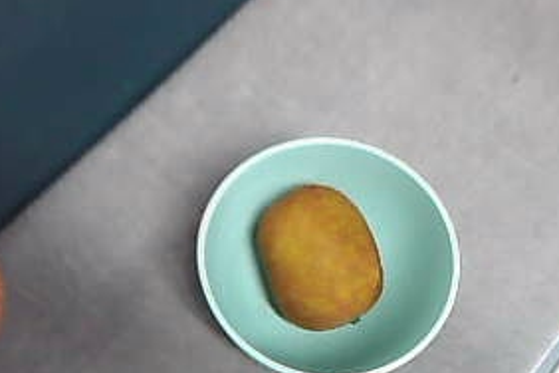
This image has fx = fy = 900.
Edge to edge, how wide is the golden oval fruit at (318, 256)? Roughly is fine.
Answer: approx. 0.06 meters
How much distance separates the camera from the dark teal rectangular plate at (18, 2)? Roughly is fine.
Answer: approx. 0.50 meters
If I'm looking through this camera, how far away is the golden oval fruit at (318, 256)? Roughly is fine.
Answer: approx. 0.43 meters
